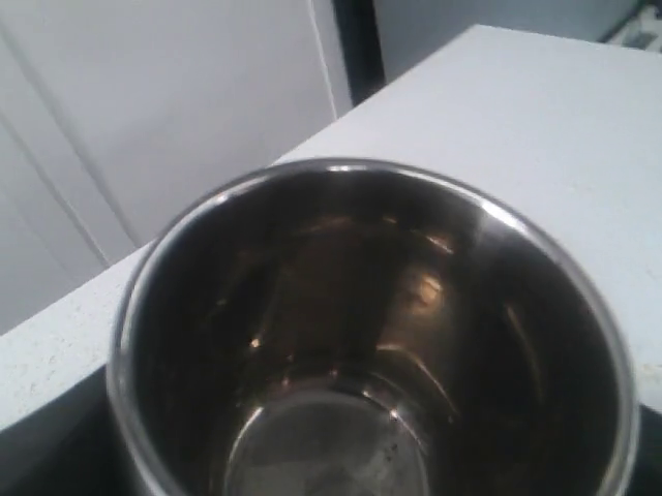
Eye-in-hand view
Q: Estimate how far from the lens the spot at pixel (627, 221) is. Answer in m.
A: 0.413m.
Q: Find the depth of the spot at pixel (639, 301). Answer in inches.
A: 14.0in.
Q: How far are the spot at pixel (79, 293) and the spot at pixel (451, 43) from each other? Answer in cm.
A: 57.8cm.
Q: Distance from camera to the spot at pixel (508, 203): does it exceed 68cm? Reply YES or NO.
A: NO.
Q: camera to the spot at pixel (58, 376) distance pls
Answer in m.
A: 0.400m.
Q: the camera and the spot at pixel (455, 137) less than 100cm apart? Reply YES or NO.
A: YES.
